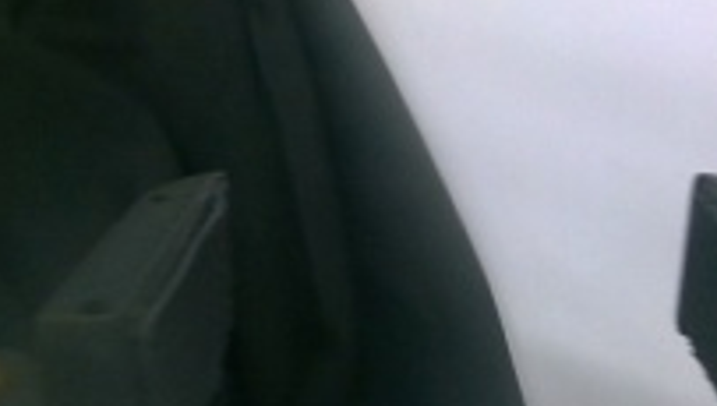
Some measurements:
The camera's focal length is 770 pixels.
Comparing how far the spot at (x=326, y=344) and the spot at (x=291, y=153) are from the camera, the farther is the spot at (x=291, y=153).
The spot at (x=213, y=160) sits 170 mm from the camera.
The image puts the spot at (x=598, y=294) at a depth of 142 mm.
